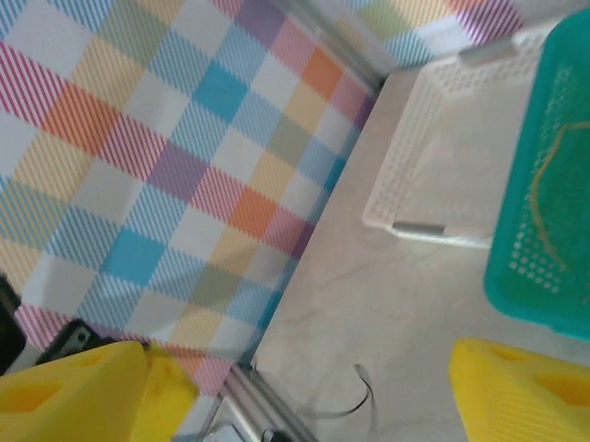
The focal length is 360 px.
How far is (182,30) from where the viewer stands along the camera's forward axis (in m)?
0.64

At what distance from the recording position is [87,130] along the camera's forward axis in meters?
0.59

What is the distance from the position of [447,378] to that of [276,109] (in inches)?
22.74

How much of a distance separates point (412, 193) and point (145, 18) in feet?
1.76

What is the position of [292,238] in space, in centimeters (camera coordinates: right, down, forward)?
(0.5, 3.6, 82.1)

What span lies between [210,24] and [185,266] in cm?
45.8

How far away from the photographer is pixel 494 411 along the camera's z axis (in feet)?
0.24

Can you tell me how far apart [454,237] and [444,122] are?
0.898ft

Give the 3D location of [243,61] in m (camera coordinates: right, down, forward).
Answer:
(-0.092, -0.316, 0.707)

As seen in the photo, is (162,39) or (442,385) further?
(162,39)

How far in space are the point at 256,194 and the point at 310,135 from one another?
0.18 metres

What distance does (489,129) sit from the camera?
0.54 metres

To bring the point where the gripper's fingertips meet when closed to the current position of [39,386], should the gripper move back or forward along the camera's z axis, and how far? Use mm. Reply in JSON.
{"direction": "back", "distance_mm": 20}

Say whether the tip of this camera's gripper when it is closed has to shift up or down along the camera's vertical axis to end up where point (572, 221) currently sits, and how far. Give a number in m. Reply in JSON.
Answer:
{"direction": "up", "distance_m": 0.036}

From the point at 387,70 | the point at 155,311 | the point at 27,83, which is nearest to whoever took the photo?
the point at 27,83

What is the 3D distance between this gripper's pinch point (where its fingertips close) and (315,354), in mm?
559

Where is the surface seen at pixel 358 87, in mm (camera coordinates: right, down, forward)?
(161, -323, 860)

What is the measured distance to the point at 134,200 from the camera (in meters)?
0.64

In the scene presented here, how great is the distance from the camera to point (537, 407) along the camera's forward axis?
6.2 cm

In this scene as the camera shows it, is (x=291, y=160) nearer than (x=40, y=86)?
No

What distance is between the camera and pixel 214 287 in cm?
74.0

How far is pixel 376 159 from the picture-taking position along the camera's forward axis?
72.0 cm

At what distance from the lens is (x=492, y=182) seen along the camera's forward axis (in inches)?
19.59

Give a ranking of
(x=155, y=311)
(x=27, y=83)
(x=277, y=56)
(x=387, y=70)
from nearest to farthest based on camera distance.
(x=27, y=83) < (x=155, y=311) < (x=277, y=56) < (x=387, y=70)

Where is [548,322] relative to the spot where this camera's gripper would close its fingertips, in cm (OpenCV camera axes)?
(20.8, 4.7, 19.9)

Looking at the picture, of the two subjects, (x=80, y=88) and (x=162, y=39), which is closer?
(x=80, y=88)

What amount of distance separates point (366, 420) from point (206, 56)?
0.66 meters
